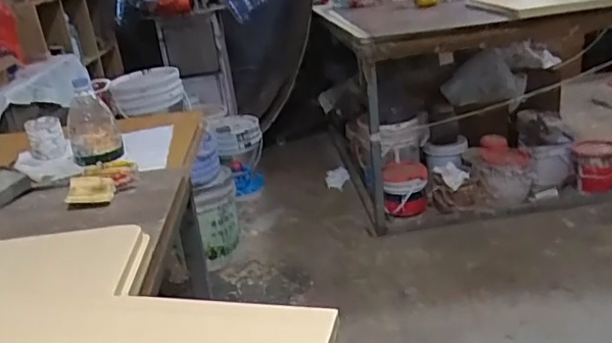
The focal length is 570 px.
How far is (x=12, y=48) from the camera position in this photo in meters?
1.921

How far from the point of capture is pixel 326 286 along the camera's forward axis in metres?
1.970

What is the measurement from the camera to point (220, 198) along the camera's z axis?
2.102 metres

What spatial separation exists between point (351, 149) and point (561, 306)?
124.5 centimetres

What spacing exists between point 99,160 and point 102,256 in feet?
1.505

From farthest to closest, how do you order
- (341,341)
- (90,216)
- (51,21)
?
(51,21) → (341,341) → (90,216)

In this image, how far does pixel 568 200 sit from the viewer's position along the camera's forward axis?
240.2cm

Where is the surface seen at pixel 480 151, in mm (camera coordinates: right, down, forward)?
(740, -83, 2440)

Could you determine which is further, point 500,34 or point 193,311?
point 500,34

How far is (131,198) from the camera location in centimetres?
90.3

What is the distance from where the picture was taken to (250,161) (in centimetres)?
270.9

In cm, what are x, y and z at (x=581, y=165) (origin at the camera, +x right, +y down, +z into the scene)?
(112.3, -2.1, 235.3)

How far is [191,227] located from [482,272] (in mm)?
1288

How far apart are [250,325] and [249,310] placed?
17 mm

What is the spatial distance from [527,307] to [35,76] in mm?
1815

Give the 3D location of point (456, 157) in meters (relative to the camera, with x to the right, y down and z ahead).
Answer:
(0.692, -0.062, 2.651)

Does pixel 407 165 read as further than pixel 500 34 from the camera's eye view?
Yes

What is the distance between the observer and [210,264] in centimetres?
212.7

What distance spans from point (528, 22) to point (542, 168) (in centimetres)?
69.1

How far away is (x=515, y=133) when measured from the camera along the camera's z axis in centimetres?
258.7

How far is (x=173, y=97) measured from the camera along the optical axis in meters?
2.252

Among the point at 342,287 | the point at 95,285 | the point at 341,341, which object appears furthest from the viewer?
the point at 342,287

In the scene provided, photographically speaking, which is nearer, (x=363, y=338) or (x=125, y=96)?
(x=363, y=338)
